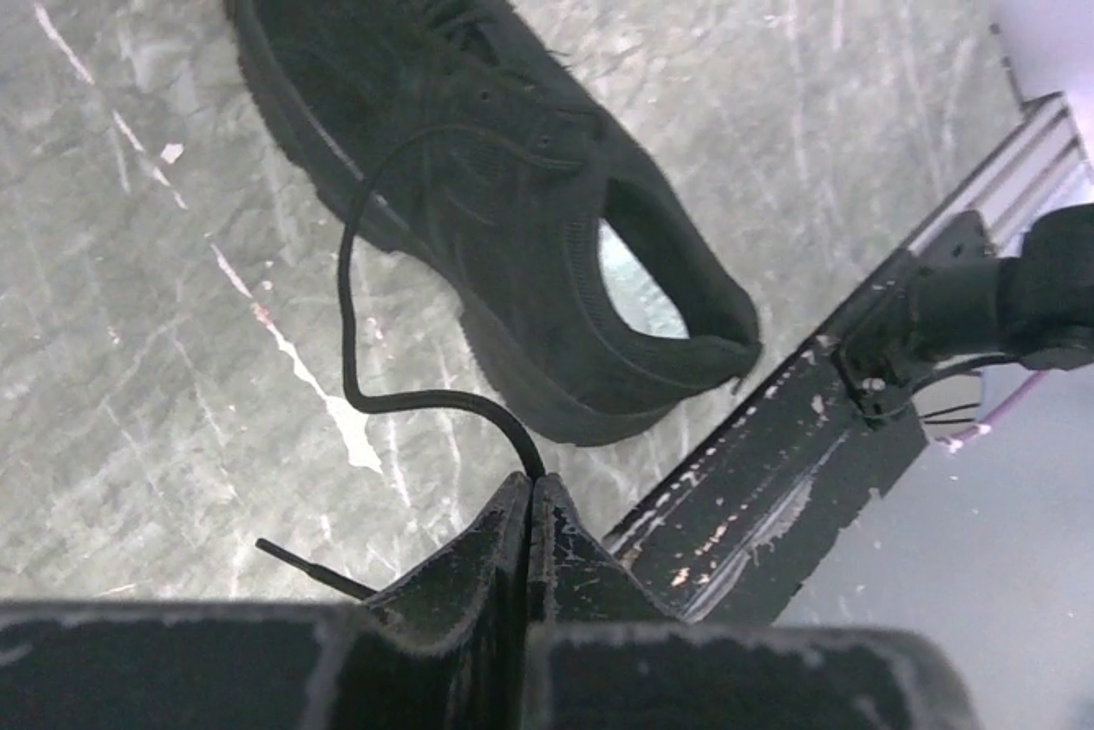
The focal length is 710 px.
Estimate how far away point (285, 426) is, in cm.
29.5
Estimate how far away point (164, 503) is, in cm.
27.2
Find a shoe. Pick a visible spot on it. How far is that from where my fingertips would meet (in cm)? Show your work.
Where the fingertips would meet: pixel (535, 480), depth ≈ 14.9 cm
Shoe: pixel (409, 89), depth ≈ 25.5 cm
Forward = object depth - fingertip depth = 25.5 - 14.9 = 10.6 cm
Right of the fingertips ≈ -5.0 cm
Down from the fingertips ≈ -12.9 cm
Straight-line distance = sqrt(forward^2 + right^2 + down^2) = sqrt(10.6^2 + (-5.0)^2 + (-12.9)^2) = 17.4 cm
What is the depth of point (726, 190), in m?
0.420
